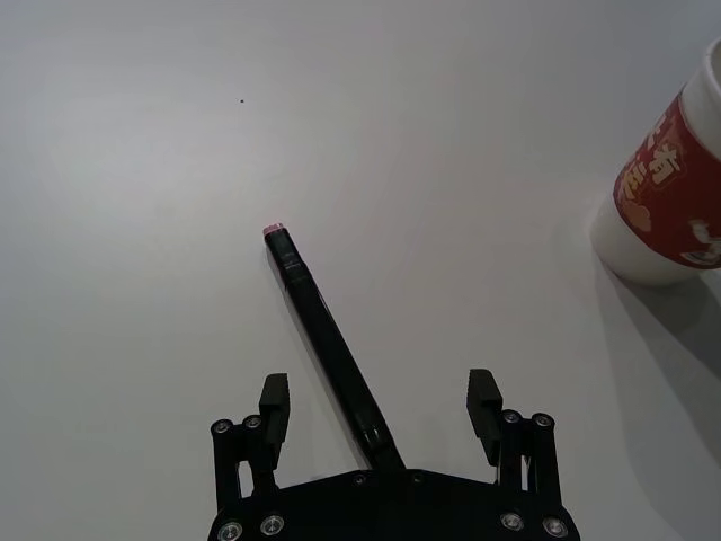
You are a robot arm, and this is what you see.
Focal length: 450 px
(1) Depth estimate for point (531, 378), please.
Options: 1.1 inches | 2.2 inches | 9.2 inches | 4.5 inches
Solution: 9.2 inches
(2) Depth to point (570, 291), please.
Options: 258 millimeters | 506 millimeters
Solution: 258 millimeters
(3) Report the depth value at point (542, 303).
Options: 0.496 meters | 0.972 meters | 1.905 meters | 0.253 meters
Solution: 0.253 meters
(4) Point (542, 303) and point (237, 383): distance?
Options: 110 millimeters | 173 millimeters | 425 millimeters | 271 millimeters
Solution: 173 millimeters
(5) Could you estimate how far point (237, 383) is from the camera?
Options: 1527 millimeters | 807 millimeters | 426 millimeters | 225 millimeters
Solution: 225 millimeters
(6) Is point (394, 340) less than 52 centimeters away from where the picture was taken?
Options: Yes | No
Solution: Yes
